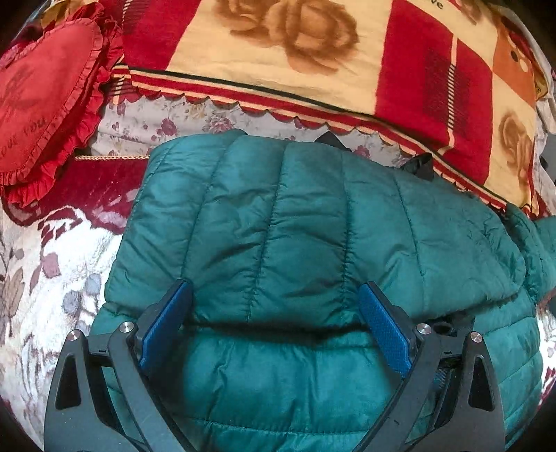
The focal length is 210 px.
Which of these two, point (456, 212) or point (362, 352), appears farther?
point (456, 212)

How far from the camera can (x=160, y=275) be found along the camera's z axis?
10.7 cm

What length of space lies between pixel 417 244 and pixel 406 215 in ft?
0.09

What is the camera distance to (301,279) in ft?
0.36

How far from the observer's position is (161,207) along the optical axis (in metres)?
0.13

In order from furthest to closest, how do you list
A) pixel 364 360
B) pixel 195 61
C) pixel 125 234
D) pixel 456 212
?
pixel 195 61
pixel 456 212
pixel 125 234
pixel 364 360

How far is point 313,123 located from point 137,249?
23.3 cm

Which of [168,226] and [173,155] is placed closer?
[168,226]

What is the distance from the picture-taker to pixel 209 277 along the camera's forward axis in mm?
109

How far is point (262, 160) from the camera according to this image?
15.6cm

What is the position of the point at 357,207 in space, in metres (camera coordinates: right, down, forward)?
(0.055, -0.014, 0.136)

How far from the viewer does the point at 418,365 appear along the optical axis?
48mm

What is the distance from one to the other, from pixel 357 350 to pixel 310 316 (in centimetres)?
3.2

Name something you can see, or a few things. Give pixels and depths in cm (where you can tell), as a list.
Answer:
- blanket [312,69]: 21.0 cm
- heart pillow [45,90]
- bed [52,271]
- jacket [312,225]: 12.5 cm

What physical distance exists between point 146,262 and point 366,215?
14.1 cm

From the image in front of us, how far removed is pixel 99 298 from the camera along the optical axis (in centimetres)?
12.2

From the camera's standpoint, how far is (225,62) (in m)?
0.21

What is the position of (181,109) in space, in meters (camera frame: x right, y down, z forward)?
(-0.122, -0.154, 0.229)
